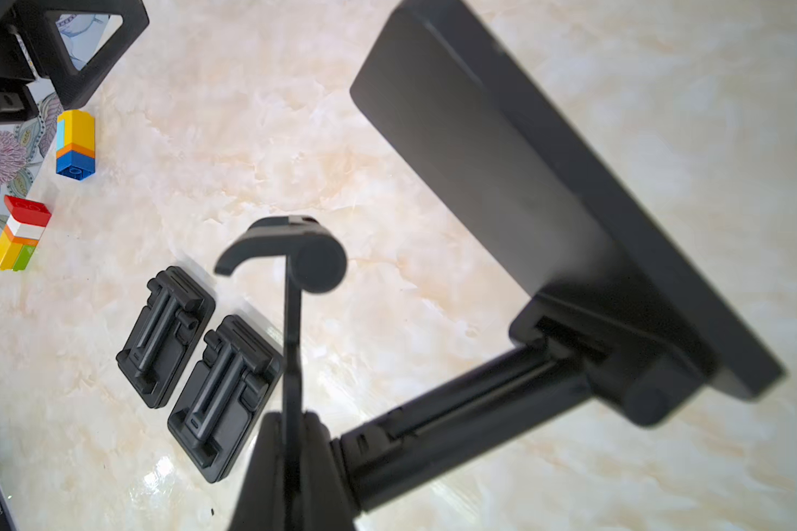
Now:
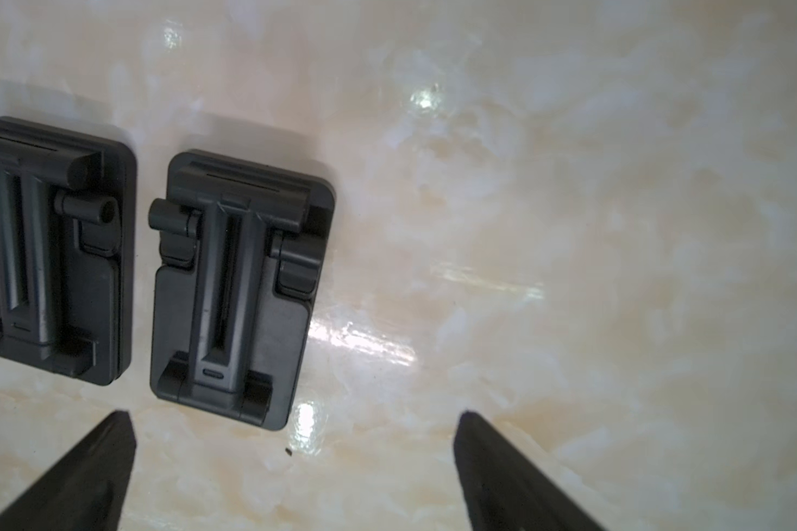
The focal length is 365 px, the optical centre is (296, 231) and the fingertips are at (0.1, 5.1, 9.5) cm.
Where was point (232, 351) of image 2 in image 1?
[207, 417]
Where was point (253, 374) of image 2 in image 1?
[212, 439]
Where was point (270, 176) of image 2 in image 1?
[258, 342]
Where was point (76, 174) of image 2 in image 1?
[189, 305]
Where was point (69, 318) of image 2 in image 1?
[154, 364]
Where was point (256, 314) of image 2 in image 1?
[226, 406]
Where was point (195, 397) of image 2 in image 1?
[181, 432]
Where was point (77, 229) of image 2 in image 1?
[178, 326]
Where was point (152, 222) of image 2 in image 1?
[205, 339]
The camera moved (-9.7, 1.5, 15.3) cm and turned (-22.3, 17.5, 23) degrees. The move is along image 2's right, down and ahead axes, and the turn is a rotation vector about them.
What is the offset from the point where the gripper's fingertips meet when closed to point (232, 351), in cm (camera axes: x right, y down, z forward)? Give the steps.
Same point in image 1: (207, 417)
Lens distortion: small, but non-square pixels can throw off triangulation
Depth by eye ≈ 14.7 cm
Right of the camera ≈ -2.5 cm
Down from the camera ≈ 4.5 cm
From the fingertips = (right, down, depth) - fingertips = (-2.5, 4.5, 14.7) - (0.1, 5.1, 9.5) = (-2.6, -0.6, 5.2) cm
If I closed now, would that point be between the fingertips? no
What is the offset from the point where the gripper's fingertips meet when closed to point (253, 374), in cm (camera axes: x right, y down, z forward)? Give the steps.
Same point in image 1: (212, 439)
Lens distortion: small, but non-square pixels can throw off triangulation
Depth by eye ≈ 16.2 cm
Right of the camera ≈ -1.9 cm
Down from the camera ≈ 6.0 cm
From the fingertips = (right, down, depth) - fingertips = (-1.9, 6.0, 16.2) - (0.1, 5.1, 9.5) = (-2.0, 0.9, 6.7) cm
If I closed now, would that point be between the fingertips? no
